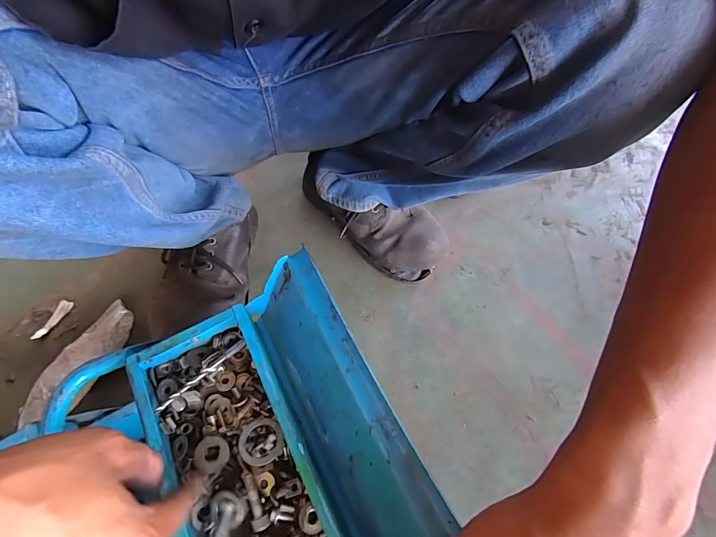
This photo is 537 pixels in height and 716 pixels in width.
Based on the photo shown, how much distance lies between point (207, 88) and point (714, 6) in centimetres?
34.0

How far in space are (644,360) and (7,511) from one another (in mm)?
268

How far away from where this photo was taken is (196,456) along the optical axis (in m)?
0.280

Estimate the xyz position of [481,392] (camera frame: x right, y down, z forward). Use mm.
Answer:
(160, 161, 480)

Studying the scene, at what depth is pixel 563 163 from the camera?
0.866 feet

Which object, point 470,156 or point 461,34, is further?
point 470,156

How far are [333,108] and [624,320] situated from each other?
1.015ft

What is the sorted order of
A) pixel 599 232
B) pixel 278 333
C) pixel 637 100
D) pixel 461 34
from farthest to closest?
1. pixel 599 232
2. pixel 278 333
3. pixel 461 34
4. pixel 637 100

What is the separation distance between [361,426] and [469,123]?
22.2 centimetres

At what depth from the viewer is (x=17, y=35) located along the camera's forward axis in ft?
0.568

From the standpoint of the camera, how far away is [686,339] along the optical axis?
164 millimetres

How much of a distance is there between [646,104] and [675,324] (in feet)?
0.420

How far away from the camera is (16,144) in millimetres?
183

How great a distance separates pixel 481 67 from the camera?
0.231 meters

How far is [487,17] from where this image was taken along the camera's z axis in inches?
9.00

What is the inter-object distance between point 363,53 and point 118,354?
32.7 centimetres

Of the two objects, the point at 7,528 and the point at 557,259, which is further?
the point at 557,259

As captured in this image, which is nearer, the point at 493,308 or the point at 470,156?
the point at 470,156

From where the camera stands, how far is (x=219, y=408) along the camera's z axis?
1.042 ft

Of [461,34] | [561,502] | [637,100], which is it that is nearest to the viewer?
[561,502]

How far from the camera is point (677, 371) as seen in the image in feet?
0.536

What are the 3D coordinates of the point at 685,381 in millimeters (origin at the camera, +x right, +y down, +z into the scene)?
(144, 49, 163)

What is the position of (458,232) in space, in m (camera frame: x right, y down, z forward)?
(0.163, -0.059, 0.601)
